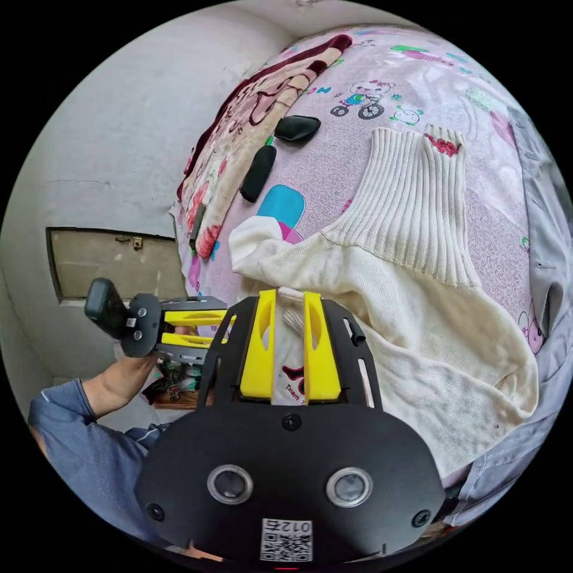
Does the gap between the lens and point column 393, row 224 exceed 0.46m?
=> No
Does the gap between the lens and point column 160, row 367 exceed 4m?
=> No
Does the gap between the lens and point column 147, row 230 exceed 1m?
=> Yes
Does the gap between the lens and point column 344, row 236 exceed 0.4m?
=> No
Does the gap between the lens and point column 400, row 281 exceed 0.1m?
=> Yes
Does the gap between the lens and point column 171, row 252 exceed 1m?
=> Yes
